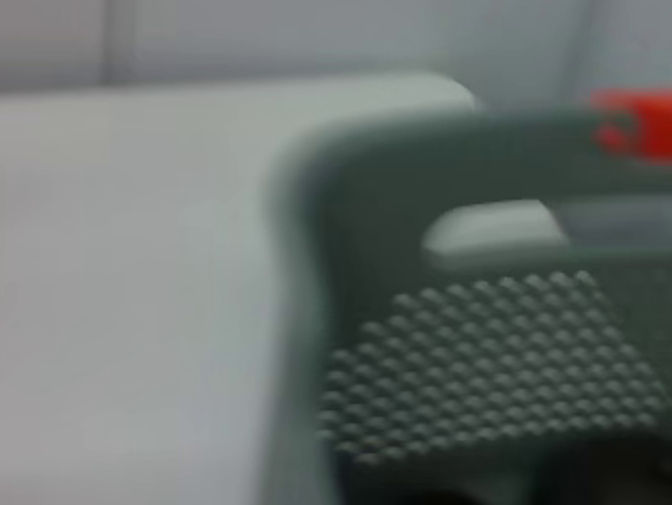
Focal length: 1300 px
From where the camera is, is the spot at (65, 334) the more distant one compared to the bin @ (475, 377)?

Yep.

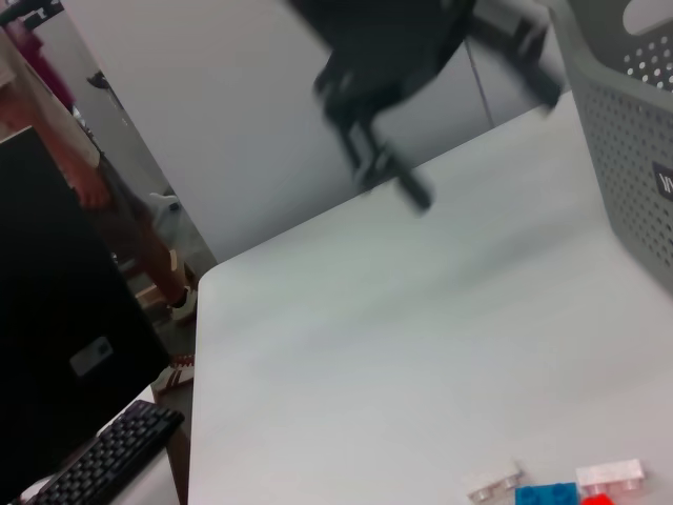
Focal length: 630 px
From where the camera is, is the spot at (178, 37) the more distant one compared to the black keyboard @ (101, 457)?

Nope.

